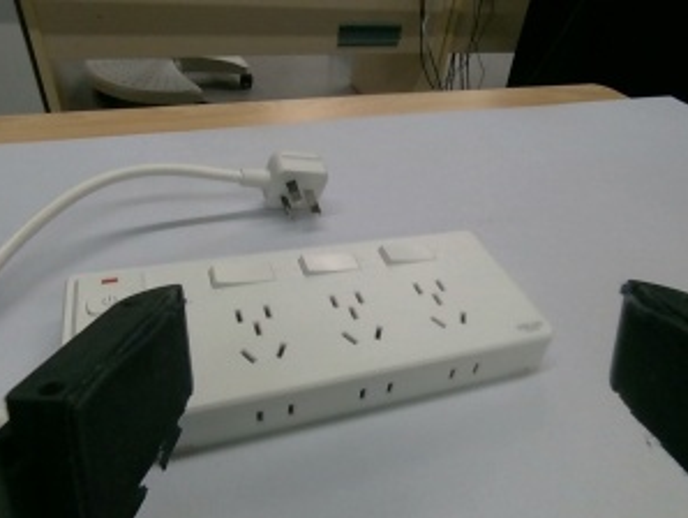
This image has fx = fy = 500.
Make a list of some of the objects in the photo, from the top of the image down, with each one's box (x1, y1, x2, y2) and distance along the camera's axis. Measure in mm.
1. white office chair: [85, 56, 254, 104], 1666 mm
2. white power strip: [65, 231, 552, 451], 212 mm

